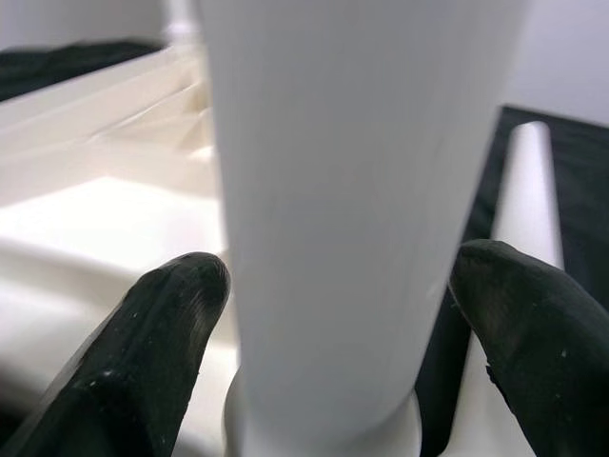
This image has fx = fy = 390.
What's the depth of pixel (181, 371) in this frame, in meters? Depth: 0.067 m.
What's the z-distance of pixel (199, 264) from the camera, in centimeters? 8.3 cm, roughly.
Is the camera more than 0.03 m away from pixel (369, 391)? yes
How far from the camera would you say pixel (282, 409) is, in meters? 0.077 m, roughly.
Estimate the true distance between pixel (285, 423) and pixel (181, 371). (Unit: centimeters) That's roughly 2.5 cm.
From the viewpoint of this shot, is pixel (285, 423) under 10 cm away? yes
